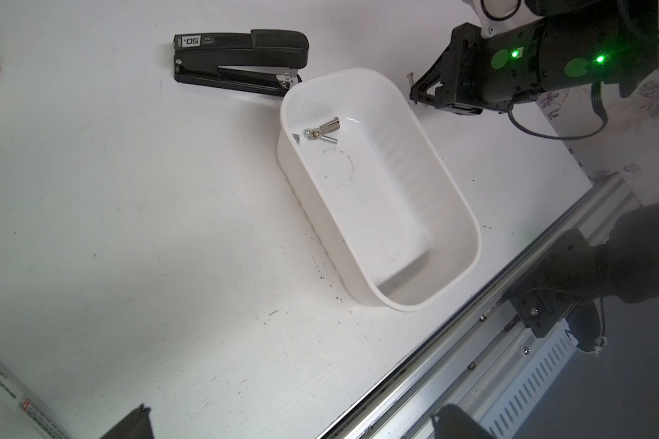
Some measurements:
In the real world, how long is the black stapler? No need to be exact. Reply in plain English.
The longest side of the black stapler is approximately 143 mm.

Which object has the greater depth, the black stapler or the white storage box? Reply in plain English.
Looking at the black stapler and the white storage box, the one further back is the white storage box.

